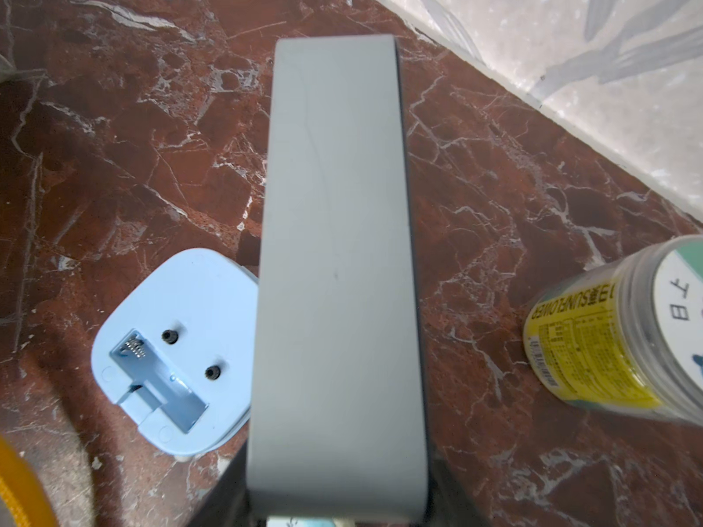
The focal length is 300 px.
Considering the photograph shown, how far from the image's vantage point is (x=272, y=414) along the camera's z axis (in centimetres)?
6.8

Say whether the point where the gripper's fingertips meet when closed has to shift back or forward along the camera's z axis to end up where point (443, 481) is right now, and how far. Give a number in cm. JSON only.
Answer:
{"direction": "back", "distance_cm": 2.2}

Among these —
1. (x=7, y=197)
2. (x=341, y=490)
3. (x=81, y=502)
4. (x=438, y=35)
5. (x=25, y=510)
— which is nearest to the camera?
(x=341, y=490)

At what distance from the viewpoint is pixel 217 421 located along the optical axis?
5.70 inches

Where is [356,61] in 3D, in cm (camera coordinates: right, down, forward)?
(0.1, -6.2, 9.8)

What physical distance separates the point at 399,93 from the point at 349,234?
0.049m

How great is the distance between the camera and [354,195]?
0.084 metres

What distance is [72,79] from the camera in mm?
239

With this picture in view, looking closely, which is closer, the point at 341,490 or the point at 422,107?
the point at 341,490

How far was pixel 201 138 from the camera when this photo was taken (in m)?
0.236

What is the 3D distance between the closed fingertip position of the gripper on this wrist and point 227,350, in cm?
8.6

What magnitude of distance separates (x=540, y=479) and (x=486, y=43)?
35.9 cm

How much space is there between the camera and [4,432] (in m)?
0.161

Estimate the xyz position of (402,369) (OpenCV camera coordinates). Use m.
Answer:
(0.012, 0.024, 0.072)

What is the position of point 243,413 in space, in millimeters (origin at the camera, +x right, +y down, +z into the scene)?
(-56, 72, 148)

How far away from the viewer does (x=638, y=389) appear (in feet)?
0.497

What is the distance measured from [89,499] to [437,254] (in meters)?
0.260

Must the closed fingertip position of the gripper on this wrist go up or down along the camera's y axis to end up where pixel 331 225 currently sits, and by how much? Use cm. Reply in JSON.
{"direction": "up", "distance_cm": 6.1}

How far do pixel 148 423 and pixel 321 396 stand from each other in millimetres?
126

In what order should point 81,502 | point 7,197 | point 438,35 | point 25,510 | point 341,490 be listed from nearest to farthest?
point 341,490 → point 25,510 → point 81,502 → point 7,197 → point 438,35

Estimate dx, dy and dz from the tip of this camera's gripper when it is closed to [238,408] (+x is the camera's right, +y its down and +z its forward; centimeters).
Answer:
(-5.4, 1.8, 5.3)

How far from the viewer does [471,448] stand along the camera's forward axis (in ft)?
0.629

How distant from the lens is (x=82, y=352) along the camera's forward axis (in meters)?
0.179

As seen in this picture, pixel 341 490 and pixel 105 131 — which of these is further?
pixel 105 131

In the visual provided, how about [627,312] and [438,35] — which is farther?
[438,35]

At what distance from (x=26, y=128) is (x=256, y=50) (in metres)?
0.195

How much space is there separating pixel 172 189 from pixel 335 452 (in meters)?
0.224
